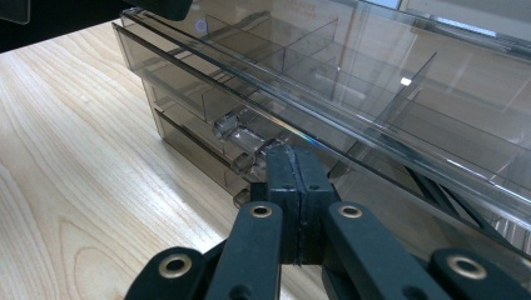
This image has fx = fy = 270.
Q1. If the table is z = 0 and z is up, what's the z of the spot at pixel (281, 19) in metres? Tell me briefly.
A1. It's 0.076 meters up.

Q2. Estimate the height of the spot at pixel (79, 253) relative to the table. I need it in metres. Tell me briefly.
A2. It's 0.000 meters up.

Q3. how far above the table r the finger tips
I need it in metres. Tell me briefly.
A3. The drop is 0.082 meters.

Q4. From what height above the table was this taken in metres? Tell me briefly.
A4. It's 0.170 meters up.

